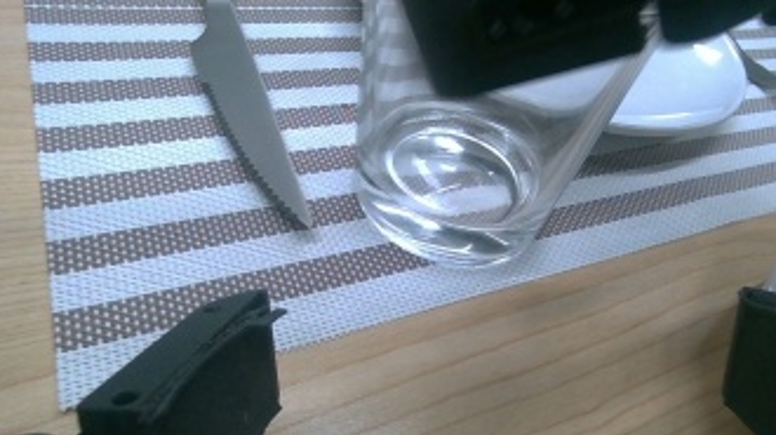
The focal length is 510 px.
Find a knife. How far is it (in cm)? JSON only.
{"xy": [222, 52], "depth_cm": 18.5}
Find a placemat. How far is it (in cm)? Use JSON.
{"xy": [168, 238], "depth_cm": 13.8}
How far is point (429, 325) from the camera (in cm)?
14.2
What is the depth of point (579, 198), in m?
0.191
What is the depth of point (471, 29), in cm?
8.2
